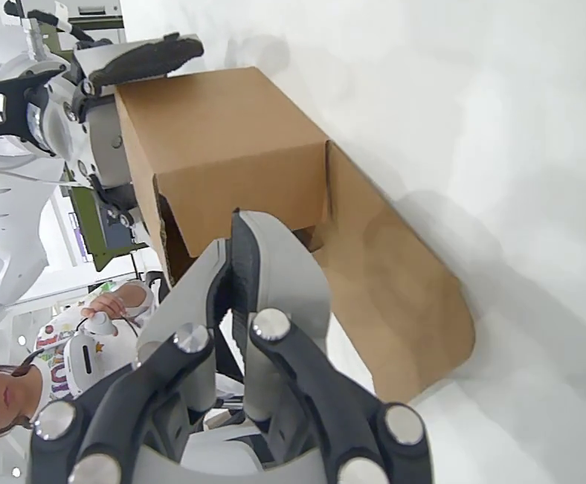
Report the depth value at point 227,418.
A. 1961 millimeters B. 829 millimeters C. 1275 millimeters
B
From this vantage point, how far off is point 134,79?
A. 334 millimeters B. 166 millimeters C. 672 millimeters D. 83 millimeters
B
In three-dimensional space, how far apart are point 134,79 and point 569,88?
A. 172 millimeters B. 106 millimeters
A
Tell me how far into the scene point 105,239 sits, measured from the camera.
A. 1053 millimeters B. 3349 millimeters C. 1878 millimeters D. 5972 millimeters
A
